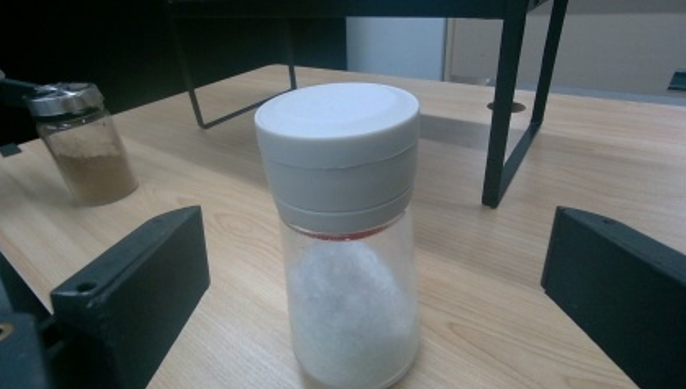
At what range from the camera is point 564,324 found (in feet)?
0.664

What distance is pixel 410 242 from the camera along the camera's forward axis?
0.153 metres

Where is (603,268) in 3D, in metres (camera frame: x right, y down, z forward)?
(0.056, 0.016, 0.076)

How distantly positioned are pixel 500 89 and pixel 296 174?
0.630ft

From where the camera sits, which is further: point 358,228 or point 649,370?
point 358,228

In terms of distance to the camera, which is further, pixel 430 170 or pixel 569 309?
pixel 430 170

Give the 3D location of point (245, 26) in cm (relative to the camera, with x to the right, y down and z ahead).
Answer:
(-28.1, -48.4, 102.3)

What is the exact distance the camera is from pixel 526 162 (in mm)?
366

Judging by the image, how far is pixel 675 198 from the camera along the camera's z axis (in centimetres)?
29.6

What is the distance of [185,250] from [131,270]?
0.018m

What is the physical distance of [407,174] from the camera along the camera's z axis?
121 mm

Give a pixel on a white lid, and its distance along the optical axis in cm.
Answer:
(342, 151), 10.5 cm

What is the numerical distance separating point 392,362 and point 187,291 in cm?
11.7

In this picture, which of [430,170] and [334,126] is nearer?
[334,126]

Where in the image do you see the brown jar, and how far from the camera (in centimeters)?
[84, 146], 33.6 centimeters

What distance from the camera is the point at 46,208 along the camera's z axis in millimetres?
362

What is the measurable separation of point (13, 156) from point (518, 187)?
2.086 feet

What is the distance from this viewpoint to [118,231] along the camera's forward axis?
320mm

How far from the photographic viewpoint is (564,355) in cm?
18.7
